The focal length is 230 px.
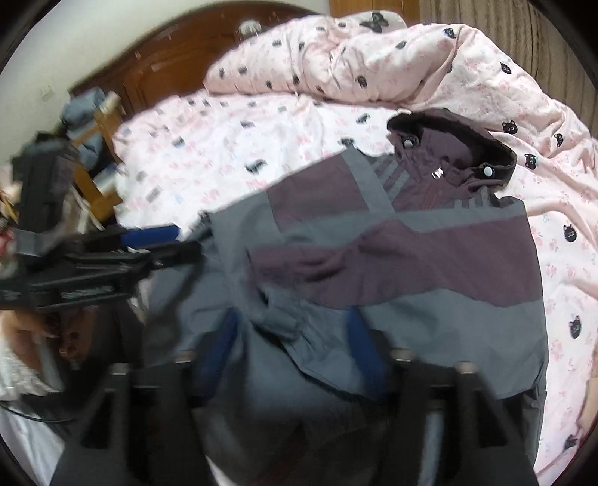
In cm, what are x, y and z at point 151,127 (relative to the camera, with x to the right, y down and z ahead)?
(-41.8, -37.3, 52.0)

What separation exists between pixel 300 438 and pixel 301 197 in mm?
200

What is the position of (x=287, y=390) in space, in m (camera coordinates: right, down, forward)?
(-0.003, 0.078, 0.114)

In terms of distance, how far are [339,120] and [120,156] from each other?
0.601 meters

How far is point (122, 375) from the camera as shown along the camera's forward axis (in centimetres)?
5.7

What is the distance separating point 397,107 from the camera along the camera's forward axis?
0.432 m

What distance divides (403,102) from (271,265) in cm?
52.9

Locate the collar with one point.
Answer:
(488, 171)

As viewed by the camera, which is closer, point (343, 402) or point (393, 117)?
point (343, 402)

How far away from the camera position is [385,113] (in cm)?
38.6

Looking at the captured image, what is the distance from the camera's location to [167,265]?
0.149m

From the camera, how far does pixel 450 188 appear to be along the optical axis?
21.9 cm

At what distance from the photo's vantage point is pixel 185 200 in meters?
0.282

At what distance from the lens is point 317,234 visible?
0.618 feet

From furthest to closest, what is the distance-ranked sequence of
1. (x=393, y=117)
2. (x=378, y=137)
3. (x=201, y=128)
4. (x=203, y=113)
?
1. (x=203, y=113)
2. (x=201, y=128)
3. (x=378, y=137)
4. (x=393, y=117)

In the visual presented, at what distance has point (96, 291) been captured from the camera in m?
0.096

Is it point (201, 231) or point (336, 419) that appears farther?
point (201, 231)

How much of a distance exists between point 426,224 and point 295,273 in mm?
119
